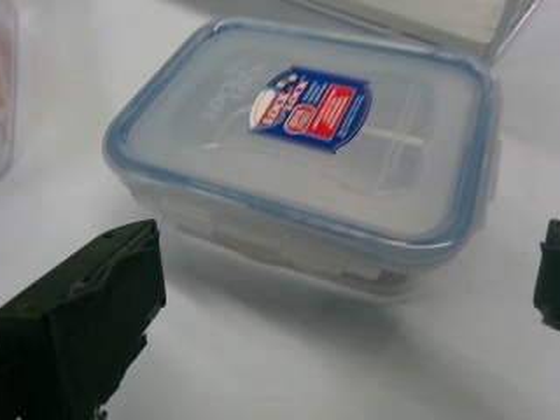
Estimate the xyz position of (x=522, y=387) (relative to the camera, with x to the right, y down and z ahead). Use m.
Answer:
(0.082, 0.060, 0.121)

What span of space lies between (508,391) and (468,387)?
1.3cm

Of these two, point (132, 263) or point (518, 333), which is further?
point (518, 333)

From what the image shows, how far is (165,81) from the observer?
0.503 ft

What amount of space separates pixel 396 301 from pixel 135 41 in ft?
0.764

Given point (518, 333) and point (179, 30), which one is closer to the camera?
point (518, 333)

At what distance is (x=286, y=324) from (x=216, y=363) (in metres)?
0.029

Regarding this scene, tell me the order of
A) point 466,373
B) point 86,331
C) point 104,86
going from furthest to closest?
point 104,86
point 466,373
point 86,331

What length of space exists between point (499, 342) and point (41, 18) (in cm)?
34.6

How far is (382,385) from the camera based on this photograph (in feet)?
0.421

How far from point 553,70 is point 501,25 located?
0.130 feet

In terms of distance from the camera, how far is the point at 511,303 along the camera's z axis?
13.6 centimetres

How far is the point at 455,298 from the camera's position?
0.461ft

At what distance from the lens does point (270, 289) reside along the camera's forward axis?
0.153 m

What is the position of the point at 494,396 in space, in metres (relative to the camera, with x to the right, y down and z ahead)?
(0.072, 0.063, 0.121)

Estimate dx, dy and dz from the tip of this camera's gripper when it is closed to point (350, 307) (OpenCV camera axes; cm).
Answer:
(0.8, 3.1, 3.3)

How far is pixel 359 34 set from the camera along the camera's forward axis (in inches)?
9.31

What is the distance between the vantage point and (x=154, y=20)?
27.0cm

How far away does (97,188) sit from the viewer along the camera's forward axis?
0.193 meters

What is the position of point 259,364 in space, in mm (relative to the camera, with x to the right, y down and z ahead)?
(-7, 56, 138)

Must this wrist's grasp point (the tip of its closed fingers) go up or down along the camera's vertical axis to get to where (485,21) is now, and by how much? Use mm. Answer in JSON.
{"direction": "up", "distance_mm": 114}

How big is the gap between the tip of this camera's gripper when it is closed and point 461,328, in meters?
0.065

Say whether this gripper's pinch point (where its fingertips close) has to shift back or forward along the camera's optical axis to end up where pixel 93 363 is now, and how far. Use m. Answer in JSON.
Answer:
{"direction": "back", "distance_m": 0.044}

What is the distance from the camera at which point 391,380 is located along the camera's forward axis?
0.422 feet

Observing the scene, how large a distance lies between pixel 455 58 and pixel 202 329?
0.144 meters

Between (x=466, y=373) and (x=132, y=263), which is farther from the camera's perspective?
(x=466, y=373)

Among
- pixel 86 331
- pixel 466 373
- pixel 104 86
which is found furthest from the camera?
pixel 104 86
